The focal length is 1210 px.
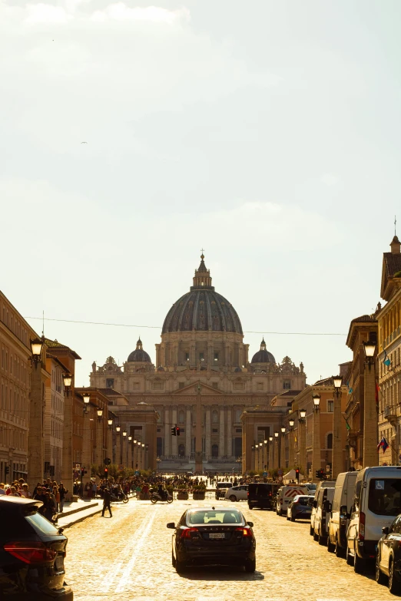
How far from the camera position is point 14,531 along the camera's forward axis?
13.9 meters

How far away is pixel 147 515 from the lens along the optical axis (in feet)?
186

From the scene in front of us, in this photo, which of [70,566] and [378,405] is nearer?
[70,566]

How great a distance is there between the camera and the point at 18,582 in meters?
13.5

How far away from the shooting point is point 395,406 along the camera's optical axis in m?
65.6

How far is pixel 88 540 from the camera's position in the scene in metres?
34.1

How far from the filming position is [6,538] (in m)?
13.7

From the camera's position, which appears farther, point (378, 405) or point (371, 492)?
point (378, 405)

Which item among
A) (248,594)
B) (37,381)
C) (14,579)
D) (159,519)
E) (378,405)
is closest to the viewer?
(14,579)

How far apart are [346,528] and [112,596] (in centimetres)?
1031

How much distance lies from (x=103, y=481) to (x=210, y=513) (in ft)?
179

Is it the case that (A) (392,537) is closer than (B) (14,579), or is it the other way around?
(B) (14,579)

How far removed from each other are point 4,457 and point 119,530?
29893 mm

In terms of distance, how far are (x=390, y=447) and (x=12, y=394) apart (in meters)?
23.0

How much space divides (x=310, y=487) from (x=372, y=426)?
66.7 feet

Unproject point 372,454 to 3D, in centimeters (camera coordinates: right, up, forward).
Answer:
(607, -544, 4297)

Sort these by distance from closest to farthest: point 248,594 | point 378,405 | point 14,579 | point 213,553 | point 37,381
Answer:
point 14,579 → point 248,594 → point 213,553 → point 37,381 → point 378,405

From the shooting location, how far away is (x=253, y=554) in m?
23.5

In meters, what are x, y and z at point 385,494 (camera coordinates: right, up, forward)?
(3.66, -3.85, 24.08)

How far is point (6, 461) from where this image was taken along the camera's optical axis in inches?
2800

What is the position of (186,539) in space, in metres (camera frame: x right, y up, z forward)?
(-0.27, -4.61, 23.42)

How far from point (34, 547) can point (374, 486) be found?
11.8 m

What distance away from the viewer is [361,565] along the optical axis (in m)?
23.6
